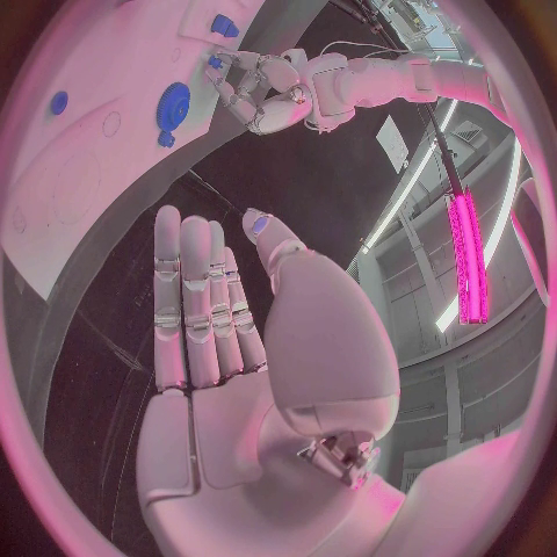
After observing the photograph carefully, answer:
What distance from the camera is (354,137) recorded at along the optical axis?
75.2 centimetres

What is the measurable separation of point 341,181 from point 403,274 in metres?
2.396

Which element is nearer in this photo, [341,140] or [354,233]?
[341,140]

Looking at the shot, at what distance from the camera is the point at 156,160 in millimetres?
182

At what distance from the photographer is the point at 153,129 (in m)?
0.138

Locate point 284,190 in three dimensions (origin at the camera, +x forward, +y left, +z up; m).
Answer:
(0.895, -0.074, 0.423)

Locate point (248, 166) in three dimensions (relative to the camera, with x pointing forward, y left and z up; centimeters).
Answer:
(82.8, 14.0, 52.4)

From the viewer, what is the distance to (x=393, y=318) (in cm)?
219.1

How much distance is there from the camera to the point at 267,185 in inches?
34.56

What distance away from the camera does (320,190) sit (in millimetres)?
897

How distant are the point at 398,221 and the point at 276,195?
2793mm

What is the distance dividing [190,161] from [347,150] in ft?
3.018

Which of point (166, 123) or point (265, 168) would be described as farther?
point (265, 168)

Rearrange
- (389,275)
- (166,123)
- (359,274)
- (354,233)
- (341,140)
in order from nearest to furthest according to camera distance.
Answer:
(166,123)
(341,140)
(354,233)
(359,274)
(389,275)

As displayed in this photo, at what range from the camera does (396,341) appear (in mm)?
1967

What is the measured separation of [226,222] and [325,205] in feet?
2.025

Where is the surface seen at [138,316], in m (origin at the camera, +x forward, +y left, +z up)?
(0.516, 0.571, -0.132)

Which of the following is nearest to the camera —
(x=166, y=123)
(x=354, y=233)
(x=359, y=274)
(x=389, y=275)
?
(x=166, y=123)

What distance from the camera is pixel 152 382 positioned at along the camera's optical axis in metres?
0.497

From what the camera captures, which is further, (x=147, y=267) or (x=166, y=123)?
(x=147, y=267)

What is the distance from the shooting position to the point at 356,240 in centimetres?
103.3

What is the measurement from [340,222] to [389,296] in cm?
231.9

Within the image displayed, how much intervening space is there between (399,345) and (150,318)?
293.1 cm
